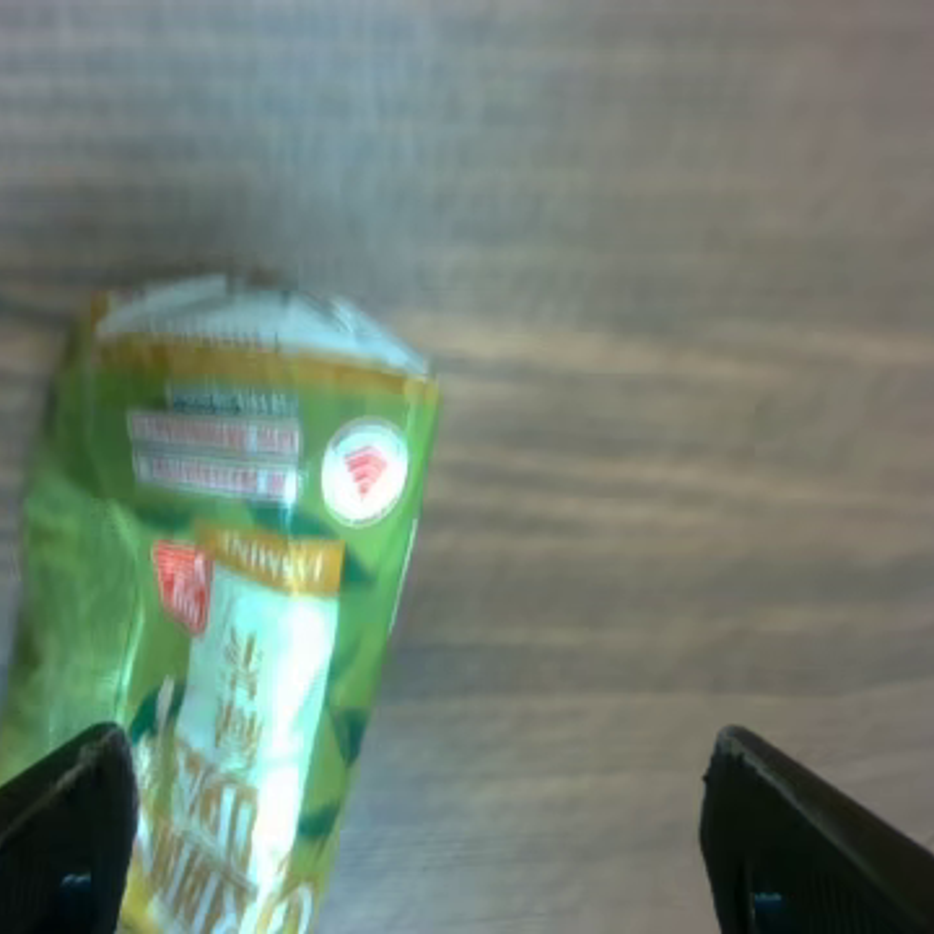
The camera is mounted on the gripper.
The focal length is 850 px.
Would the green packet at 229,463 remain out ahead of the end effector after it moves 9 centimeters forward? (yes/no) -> no
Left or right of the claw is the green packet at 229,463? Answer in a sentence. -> Relative to my fingers, the green packet at 229,463 is on my left.
